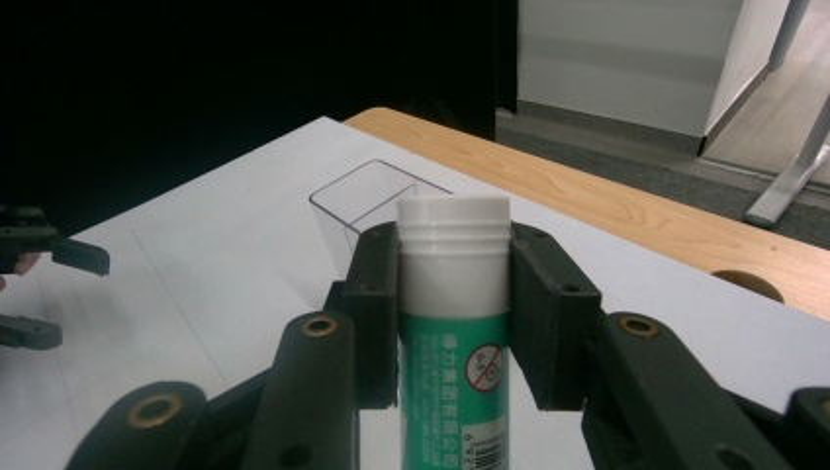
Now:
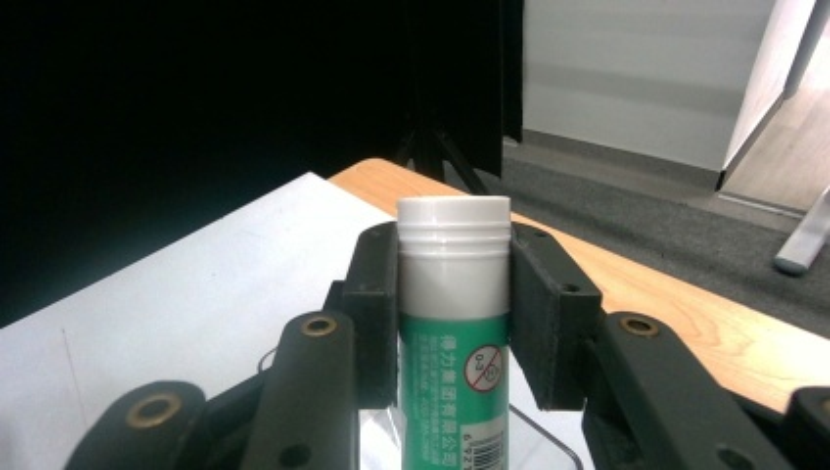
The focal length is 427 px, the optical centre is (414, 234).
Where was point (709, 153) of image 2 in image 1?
[692, 120]
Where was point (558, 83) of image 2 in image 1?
[552, 54]
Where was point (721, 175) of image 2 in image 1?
[702, 141]
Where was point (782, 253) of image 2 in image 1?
[752, 210]
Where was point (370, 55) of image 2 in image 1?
[373, 24]
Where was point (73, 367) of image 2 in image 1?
[147, 254]
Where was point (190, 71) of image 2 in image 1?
[210, 34]
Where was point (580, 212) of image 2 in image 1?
hidden
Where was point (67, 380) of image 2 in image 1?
[145, 262]
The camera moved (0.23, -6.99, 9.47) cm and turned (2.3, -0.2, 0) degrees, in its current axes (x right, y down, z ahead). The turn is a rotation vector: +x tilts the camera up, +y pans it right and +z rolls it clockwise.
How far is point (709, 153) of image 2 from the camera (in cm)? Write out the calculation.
Match in image 1: (692, 120)
Lens distortion: small
Without the rotation = (692, 120) rotated by (-2.3, 0.2, 0) degrees = (691, 138)
Shift in x = 691 − 709 = -18 px
Pixels from centre = 691 − 414 = 277 px
Depth = (focal length × move right − pixels from centre × move ahead) / shift = (427 × 0.23 − 277 × 9.47) / (-18) = (98.21 − 2623.19) / (-18) = -2524.98 / (-18) = 140.3 cm
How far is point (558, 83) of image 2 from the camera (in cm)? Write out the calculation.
Match in image 1: (552, 54)
Lens distortion: small
Without the rotation = (552, 54) rotated by (-2.3, 0.2, 0) degrees = (551, 74)
Shift in y = 74 − 83 = -9 px, too small to triangulate
Estimated depth ≈ 164.7 cm
